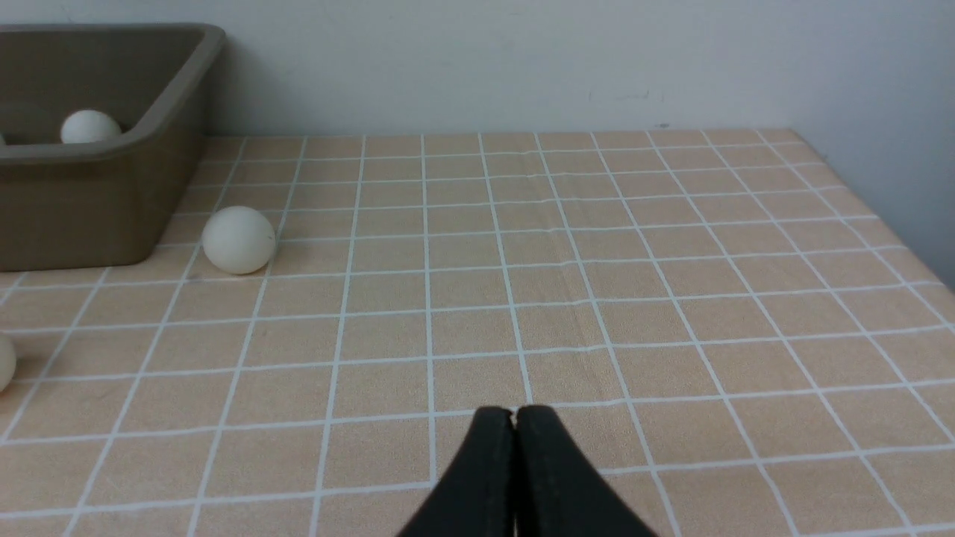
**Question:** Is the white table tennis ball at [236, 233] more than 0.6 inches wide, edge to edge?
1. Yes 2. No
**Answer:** 1. Yes

